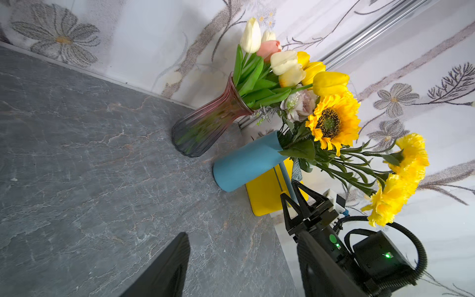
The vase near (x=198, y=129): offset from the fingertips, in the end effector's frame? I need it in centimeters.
left by 9.6 centimeters; down by 4.9 centimeters; forward by 29.1 centimeters
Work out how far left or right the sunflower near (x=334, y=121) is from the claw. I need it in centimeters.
right by 15.2 centimeters
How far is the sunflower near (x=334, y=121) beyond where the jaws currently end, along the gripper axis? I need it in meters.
roughly 0.199 meters
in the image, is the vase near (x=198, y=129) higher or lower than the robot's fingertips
higher
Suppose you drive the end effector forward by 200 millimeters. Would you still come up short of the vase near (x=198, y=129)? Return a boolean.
true
